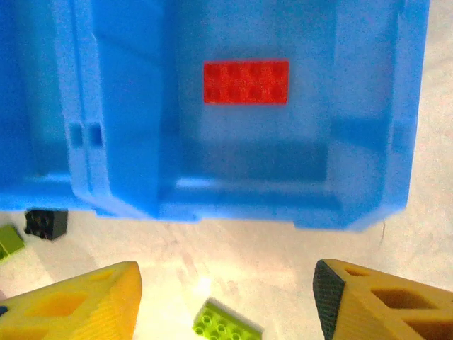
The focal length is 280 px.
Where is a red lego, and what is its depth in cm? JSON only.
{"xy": [258, 81], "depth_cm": 21.0}
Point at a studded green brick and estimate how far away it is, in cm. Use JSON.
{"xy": [214, 324], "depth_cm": 27.0}
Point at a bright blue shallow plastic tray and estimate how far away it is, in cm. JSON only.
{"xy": [109, 124], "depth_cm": 14.7}
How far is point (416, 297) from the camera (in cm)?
6.6
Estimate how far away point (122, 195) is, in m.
0.16
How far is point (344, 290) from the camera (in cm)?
7.2
